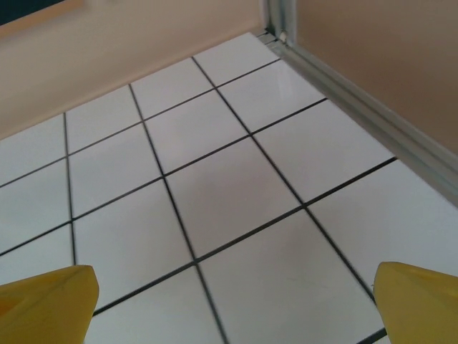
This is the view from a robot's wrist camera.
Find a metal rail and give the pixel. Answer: column 358, row 115
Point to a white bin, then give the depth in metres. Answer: I can't answer that: there isn't a white bin in the photo.
